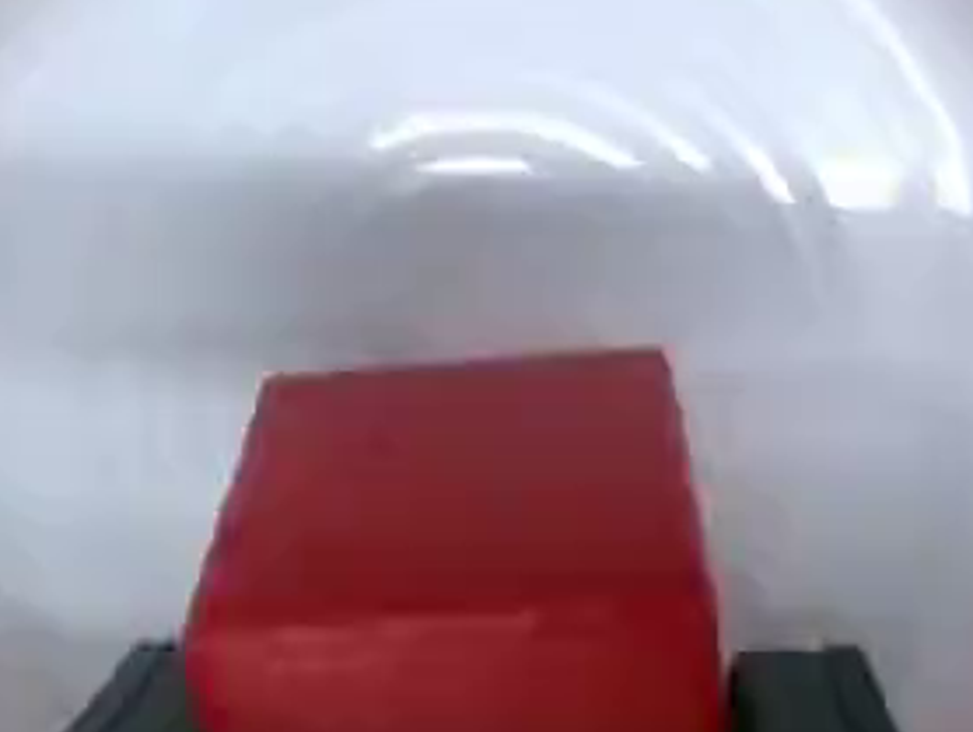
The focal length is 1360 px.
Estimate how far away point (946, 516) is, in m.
0.191
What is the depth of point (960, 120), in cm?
18.6
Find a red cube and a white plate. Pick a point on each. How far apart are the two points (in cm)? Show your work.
Red cube: pixel (449, 646), depth: about 11.6 cm
White plate: pixel (425, 22), depth: about 19.2 cm
Difference in the image plane: about 6.8 cm
Depth difference = 19.2 - 11.6 = 7.6 cm
Straight-line distance = sqrt(difference in the image plane^2 + depth difference^2) = sqrt(6.8^2 + 7.6^2) = 10.2 cm
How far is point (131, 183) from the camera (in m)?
0.194
